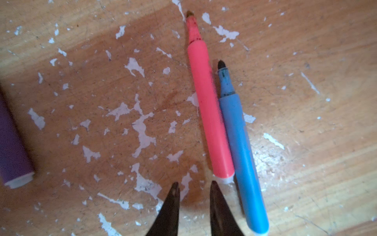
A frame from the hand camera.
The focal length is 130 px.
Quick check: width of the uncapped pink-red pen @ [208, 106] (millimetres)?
15 mm.
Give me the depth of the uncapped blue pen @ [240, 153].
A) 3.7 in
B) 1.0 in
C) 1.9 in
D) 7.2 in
A) 3.7 in
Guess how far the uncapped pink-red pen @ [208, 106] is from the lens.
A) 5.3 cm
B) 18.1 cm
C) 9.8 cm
C) 9.8 cm
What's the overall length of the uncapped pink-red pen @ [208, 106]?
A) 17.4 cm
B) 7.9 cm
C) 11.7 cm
C) 11.7 cm
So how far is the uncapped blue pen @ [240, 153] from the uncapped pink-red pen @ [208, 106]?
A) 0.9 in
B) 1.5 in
B) 1.5 in
